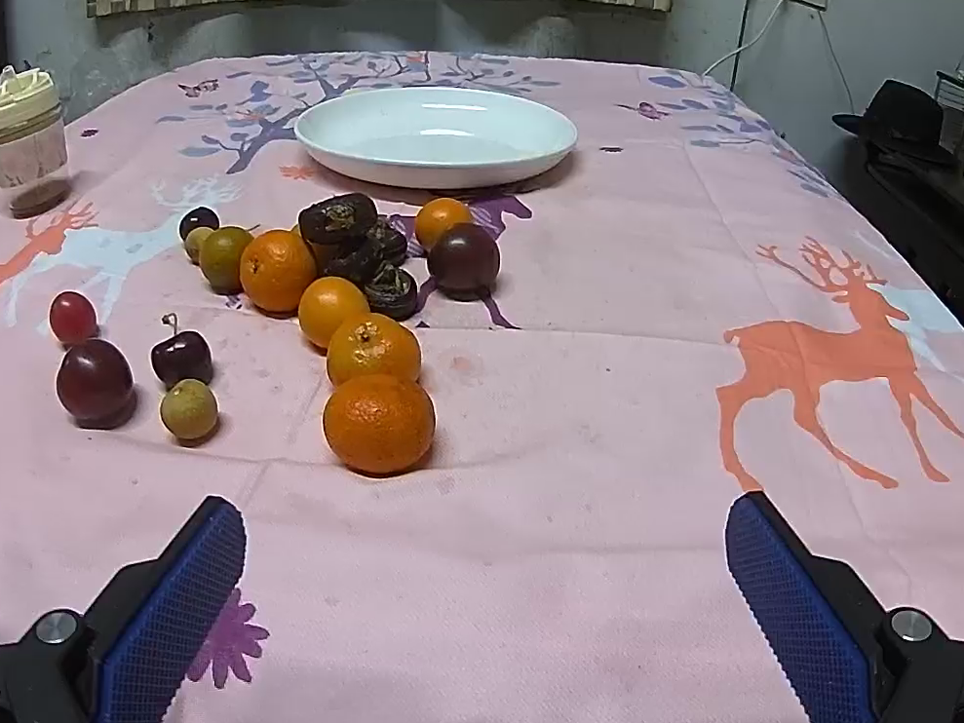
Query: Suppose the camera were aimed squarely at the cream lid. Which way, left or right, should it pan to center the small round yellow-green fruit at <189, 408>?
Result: right
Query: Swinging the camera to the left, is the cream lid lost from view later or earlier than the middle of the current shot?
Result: later
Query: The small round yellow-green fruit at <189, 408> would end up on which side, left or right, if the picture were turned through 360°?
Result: left
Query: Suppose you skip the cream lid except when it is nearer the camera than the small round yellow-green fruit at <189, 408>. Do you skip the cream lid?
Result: yes
